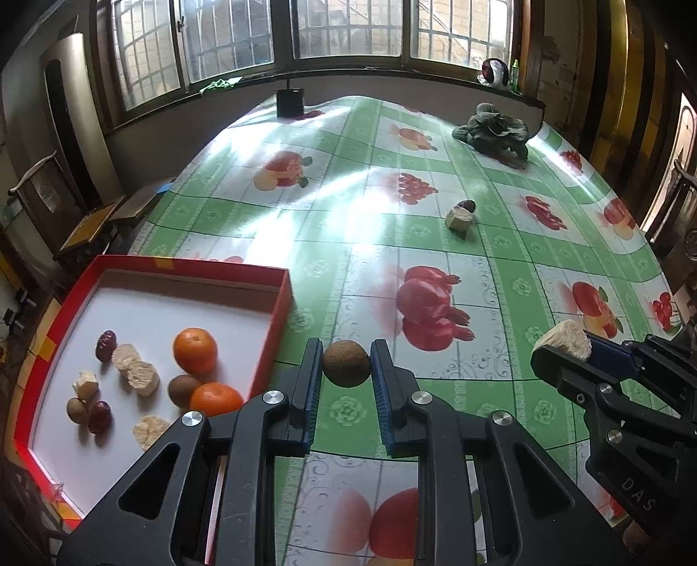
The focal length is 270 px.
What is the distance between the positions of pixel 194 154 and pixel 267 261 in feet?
4.98

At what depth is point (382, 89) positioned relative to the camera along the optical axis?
1032mm

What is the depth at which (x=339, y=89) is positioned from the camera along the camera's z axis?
1.05 metres

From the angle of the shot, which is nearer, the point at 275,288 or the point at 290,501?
the point at 290,501

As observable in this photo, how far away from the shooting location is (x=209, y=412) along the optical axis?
0.410ft

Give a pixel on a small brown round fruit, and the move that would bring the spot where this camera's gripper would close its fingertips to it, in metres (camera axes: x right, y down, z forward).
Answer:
(347,369), offset (0.001, 0.001, -0.022)

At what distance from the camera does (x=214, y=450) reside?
6.4 cm

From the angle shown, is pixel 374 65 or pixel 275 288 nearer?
pixel 275 288

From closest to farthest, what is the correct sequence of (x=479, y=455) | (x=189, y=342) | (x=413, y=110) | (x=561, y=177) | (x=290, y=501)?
(x=479, y=455)
(x=290, y=501)
(x=189, y=342)
(x=561, y=177)
(x=413, y=110)

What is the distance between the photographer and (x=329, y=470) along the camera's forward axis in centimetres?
13.5

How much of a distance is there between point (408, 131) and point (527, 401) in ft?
1.70

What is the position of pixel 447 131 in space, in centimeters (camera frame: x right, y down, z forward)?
(23.8, -35.8, 52.2)

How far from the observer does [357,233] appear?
28.2cm

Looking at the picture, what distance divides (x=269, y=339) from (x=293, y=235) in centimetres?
14.5

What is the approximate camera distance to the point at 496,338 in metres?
0.19

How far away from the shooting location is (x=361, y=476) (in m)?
0.13

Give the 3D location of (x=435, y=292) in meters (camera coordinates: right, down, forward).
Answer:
(0.079, 0.007, 0.225)

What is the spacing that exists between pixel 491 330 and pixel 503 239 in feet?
0.45
